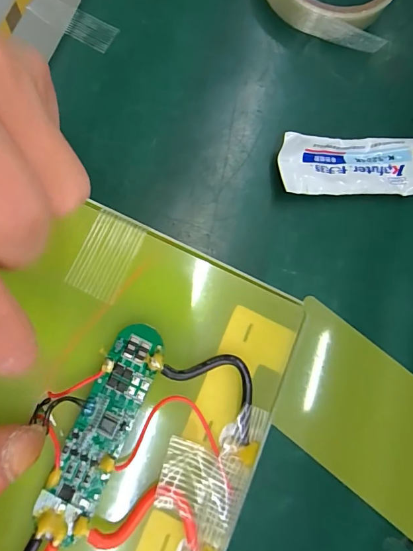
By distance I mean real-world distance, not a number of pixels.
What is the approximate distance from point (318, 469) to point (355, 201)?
0.142 m

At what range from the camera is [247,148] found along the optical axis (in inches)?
8.83

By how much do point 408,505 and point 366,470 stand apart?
2.5cm

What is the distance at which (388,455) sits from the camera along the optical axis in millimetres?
229

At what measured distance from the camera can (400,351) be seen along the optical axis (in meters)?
0.231

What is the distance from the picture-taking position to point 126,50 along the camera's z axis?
0.217 metres

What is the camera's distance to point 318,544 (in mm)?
224

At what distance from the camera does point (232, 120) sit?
0.224m

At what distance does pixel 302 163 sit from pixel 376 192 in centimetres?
4.6

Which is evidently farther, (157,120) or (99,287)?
(157,120)

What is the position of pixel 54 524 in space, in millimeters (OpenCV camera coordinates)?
(-48, 74, 133)

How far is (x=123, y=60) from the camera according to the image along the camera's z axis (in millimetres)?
216

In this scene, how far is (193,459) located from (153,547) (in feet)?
0.090

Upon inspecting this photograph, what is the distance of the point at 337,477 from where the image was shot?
0.743 feet

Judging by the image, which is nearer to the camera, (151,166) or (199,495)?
(199,495)

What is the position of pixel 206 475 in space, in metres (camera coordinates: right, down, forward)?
(-0.001, 0.062, 0.142)

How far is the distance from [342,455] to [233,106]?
201 millimetres

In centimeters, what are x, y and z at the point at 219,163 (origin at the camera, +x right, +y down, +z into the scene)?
(0.7, -6.9, 22.2)

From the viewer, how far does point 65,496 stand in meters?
0.135

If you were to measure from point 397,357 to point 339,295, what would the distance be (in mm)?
44
